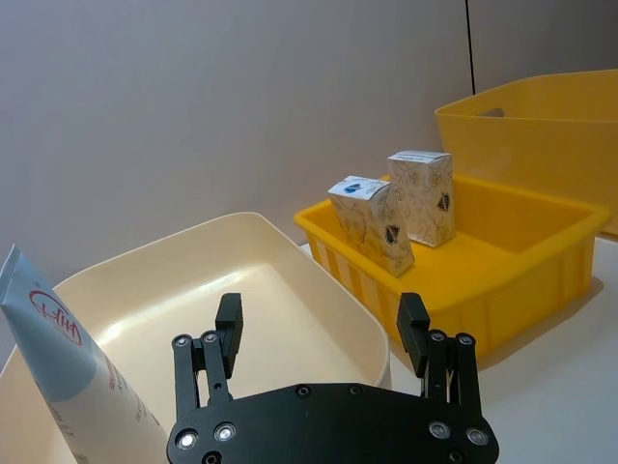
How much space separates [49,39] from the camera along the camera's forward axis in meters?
0.358

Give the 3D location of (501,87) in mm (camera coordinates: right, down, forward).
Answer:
(293, -222, 571)

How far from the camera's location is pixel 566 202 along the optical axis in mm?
310

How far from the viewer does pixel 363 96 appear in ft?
1.649

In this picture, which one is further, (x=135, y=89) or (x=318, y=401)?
(x=135, y=89)

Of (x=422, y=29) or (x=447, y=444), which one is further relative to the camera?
(x=422, y=29)

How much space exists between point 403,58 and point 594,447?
0.465 metres

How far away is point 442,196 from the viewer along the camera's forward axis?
406mm

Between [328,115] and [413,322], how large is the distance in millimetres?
380

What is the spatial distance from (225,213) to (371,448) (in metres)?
0.402

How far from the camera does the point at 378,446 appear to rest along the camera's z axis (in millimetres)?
107

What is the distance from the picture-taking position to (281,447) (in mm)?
107

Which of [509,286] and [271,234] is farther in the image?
[271,234]

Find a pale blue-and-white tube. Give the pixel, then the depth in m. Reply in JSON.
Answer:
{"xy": [69, 378], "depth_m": 0.182}

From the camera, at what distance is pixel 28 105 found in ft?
1.207

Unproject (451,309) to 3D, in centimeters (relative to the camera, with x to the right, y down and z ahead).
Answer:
(8.9, 4.7, 23.6)

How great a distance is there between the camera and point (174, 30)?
1.298 ft

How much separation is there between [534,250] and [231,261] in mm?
339
